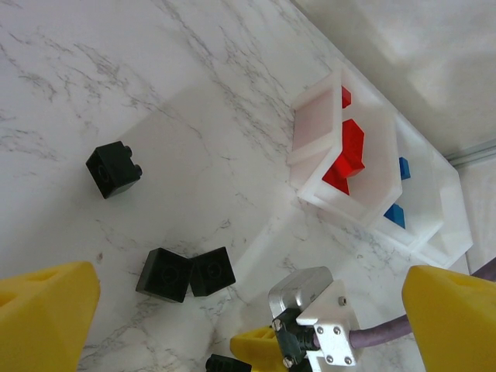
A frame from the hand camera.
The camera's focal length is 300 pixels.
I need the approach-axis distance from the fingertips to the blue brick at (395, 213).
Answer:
Around 307 millimeters
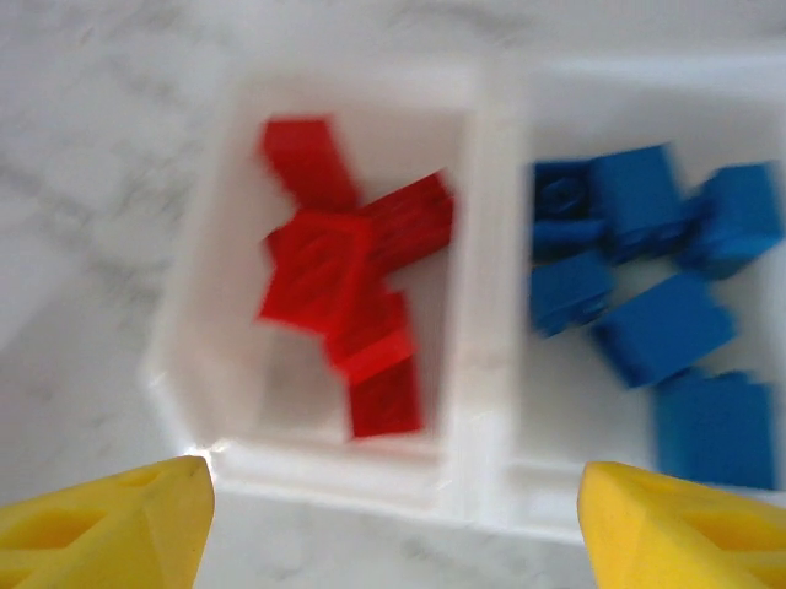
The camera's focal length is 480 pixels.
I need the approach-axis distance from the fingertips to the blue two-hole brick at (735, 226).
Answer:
Around 109 millimeters
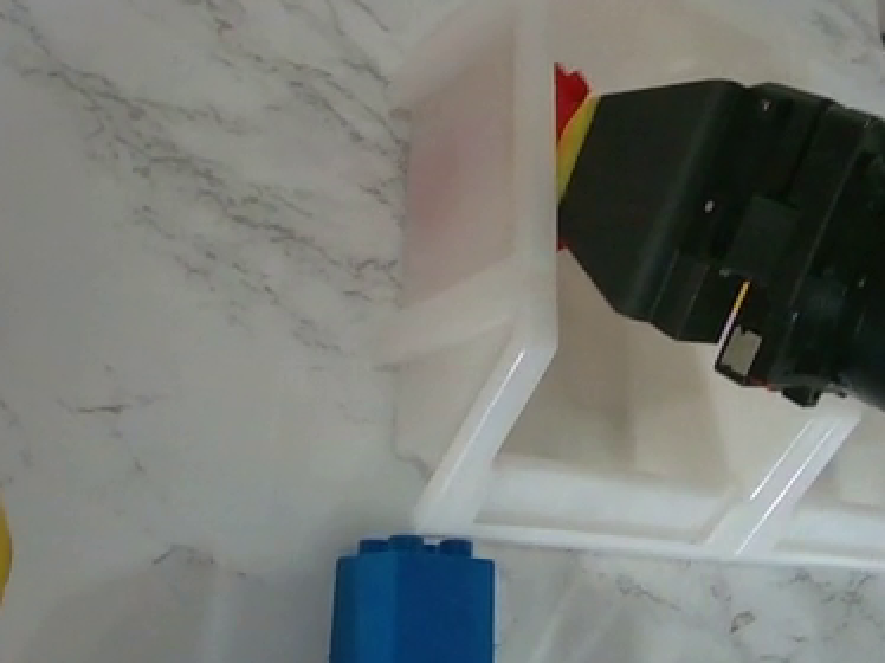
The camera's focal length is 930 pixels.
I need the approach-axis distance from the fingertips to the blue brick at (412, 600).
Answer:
Around 87 millimeters
